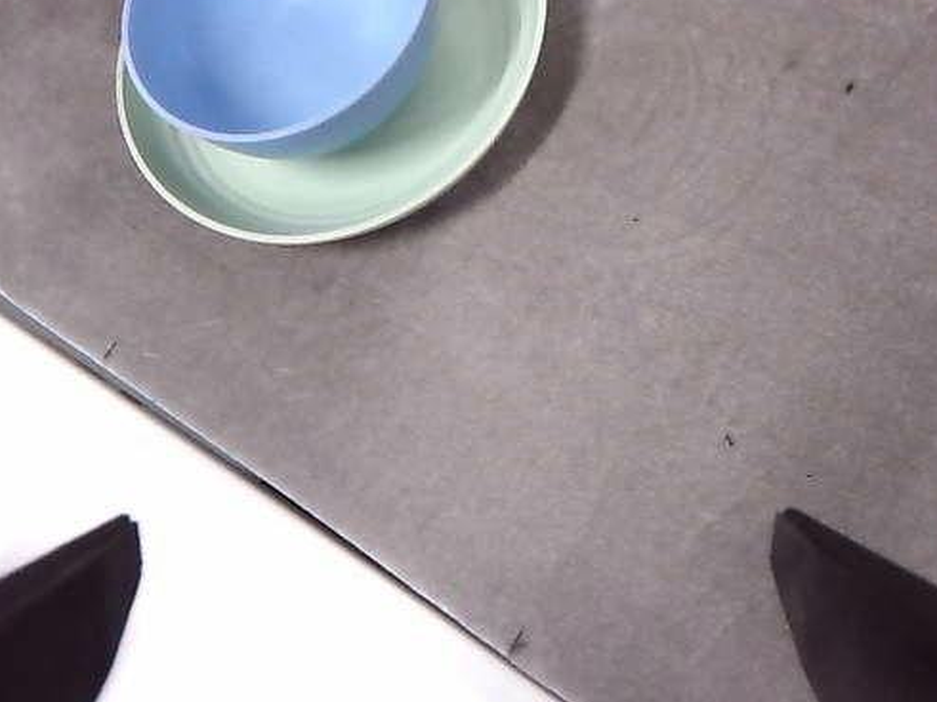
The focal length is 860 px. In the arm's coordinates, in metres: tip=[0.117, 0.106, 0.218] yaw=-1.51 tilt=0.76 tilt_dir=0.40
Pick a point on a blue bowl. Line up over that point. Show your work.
Blue bowl: pixel (277, 12)
Where the gripper would land: (620, 599)
Offset right in the picture: about -0.142 m
Offset up in the picture: about 0.258 m
Picture right, in the arm's axes = (cos(yaw), sin(yaw)) = (cos(-1.51), sin(-1.51)) = (0.061, -0.998)
Picture up, in the arm's axes = (-sin(yaw), cos(yaw)) = (0.998, 0.061)
Move = offset right * picture right + offset up * picture up = -0.142 * (0.061, -0.998) + 0.258 * (0.998, 0.061) = (0.249, 0.157) m
Goal = tip + move = (0.117, 0.106) + (0.249, 0.157) = (0.366, 0.263) m
Length of the move = sqrt(0.249^2 + 0.157^2) = 0.294 m
Already lined up (within 0.02 m)? 0.294 >= 0.02, so no
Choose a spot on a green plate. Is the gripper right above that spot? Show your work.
Green plate: pixel (333, 197)
Where the gripper would land: (620, 599)
Offset right in the picture: about -0.115 m
Offset up in the picture: about 0.168 m
Picture right, in the arm's axes = (cos(yaw), sin(yaw)) = (cos(-1.51), sin(-1.51)) = (0.061, -0.998)
Picture up, in the arm's axes = (-sin(yaw), cos(yaw)) = (0.998, 0.061)
Move = offset right * picture right + offset up * picture up = -0.115 * (0.061, -0.998) + 0.168 * (0.998, 0.061) = (0.161, 0.125) m
Goal = tip + move = (0.117, 0.106) + (0.161, 0.125) = (0.278, 0.231) m
Length of the move = sqrt(0.161^2 + 0.125^2) = 0.204 m
Lined up (within 0.02 m)? 0.204 >= 0.02, so no
